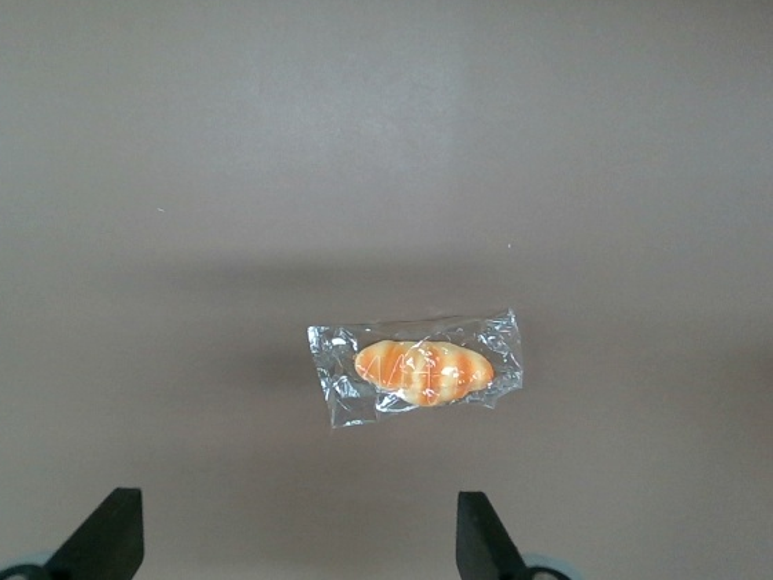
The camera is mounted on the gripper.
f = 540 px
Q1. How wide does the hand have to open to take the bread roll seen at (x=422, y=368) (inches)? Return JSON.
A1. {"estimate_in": 2.4}

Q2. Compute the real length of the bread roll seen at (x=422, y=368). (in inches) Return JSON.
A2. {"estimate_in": 5.1}

